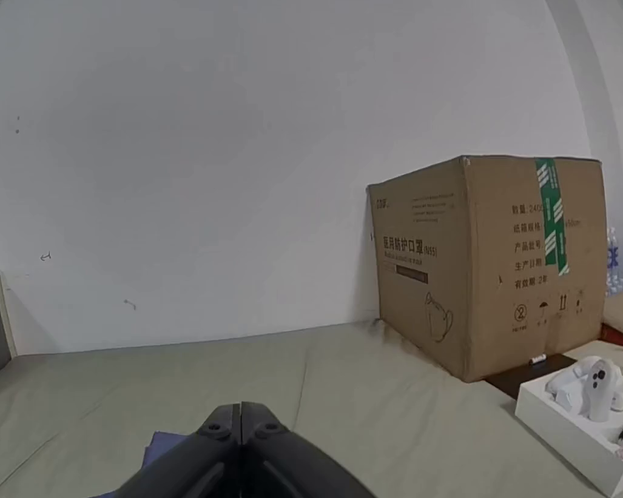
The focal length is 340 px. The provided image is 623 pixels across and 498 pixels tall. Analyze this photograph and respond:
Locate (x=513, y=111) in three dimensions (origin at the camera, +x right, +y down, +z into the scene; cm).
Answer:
(97.8, -63.7, 140.0)

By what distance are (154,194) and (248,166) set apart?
35.3 cm

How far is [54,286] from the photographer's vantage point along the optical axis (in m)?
1.069

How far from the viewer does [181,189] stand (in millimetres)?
1154

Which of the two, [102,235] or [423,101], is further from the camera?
[423,101]

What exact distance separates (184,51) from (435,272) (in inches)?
45.88

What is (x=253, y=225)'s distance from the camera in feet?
3.970

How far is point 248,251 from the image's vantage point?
1.211 metres

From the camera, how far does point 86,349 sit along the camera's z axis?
1106mm

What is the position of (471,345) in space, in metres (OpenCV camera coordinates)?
(0.370, 0.209, 0.719)

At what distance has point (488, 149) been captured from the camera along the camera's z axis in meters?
1.375

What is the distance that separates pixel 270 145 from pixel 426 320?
2.567 feet

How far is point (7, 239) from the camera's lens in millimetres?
1015

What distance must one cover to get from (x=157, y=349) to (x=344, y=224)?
82.0cm

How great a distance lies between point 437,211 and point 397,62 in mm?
809

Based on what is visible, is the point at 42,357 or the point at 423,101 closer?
the point at 42,357

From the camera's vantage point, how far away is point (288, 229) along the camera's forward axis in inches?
48.59

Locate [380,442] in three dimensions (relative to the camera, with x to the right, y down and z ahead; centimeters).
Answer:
(13.5, 33.3, 54.1)

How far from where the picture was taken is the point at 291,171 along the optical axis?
1.226m

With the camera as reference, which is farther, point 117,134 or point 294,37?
point 294,37

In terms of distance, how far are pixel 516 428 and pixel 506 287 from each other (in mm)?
312
